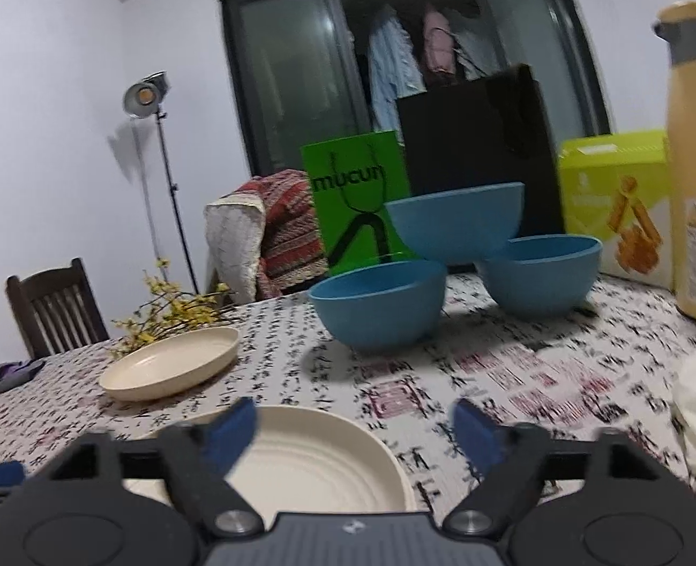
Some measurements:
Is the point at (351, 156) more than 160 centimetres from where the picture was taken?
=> No
